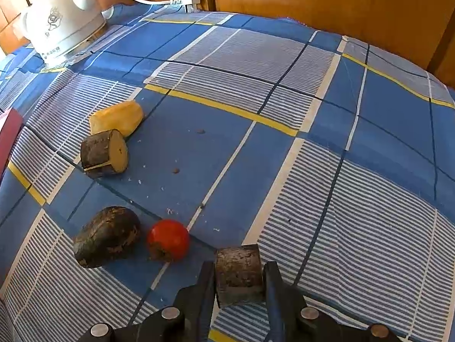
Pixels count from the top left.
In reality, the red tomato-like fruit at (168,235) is 2.5 cm wide.
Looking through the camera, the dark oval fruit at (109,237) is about 11.4 cm away.
